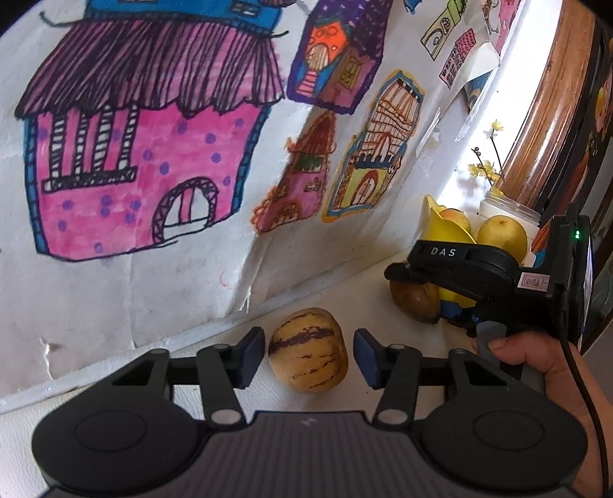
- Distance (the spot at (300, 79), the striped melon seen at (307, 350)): 11.8 centimeters
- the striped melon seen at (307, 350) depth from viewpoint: 13.5 centimeters
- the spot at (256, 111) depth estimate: 8.1 centimeters
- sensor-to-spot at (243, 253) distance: 11.5 centimeters
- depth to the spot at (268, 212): 11.3 centimeters
